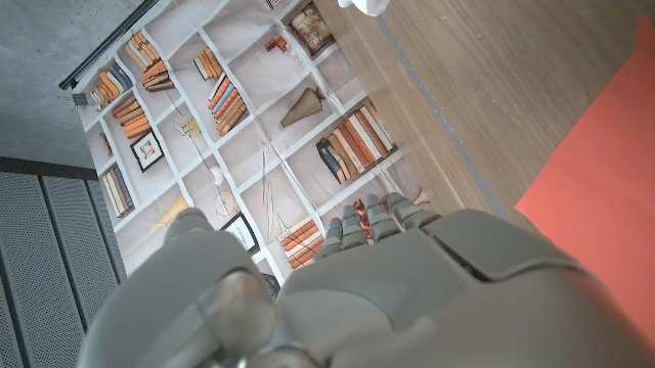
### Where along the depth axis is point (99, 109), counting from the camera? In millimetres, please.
Maybe 800 mm.

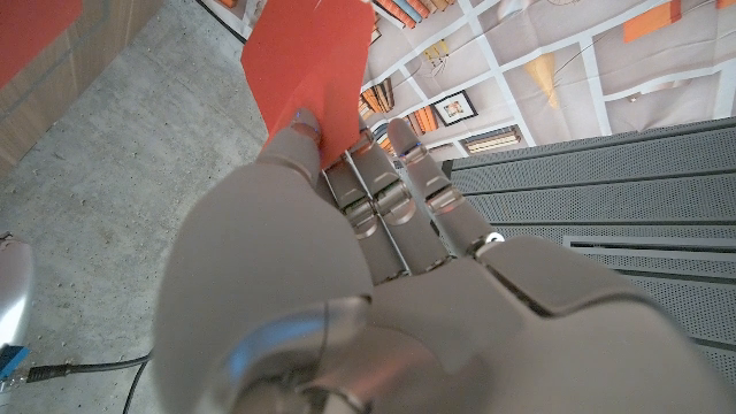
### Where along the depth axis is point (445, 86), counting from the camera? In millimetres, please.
Maybe 682 mm.

